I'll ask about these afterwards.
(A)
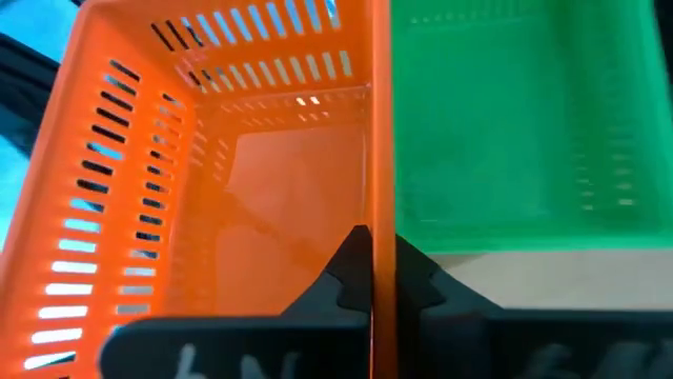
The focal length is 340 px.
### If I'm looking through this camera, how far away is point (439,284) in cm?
6.8 cm

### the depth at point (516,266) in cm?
33.0 cm

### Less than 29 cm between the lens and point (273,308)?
Yes

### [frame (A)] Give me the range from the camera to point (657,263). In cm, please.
30.8 cm

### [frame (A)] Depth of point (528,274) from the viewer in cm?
32.7 cm

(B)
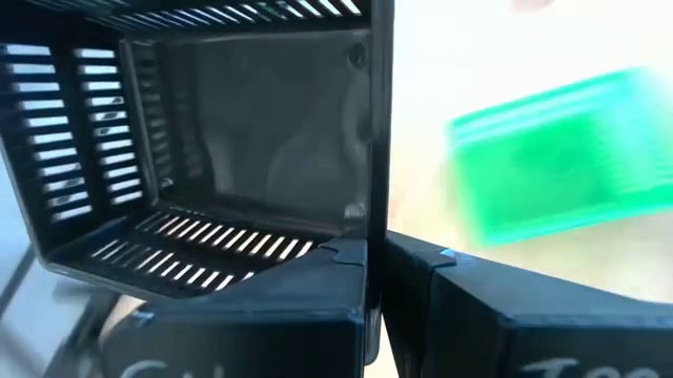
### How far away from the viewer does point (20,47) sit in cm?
15.2 cm

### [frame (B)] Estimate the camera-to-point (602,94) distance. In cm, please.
31.8 cm

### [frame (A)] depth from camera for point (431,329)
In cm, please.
5.5 cm

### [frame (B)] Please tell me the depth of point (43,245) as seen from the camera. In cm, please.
16.2 cm

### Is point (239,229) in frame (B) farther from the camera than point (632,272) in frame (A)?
No

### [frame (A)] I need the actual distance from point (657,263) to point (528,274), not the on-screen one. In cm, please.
11.2 cm

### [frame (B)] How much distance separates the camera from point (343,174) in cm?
17.0 cm

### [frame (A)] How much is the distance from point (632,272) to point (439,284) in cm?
35.7 cm

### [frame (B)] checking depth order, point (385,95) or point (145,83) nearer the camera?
Point (385,95)

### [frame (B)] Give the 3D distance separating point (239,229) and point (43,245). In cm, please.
9.2 cm

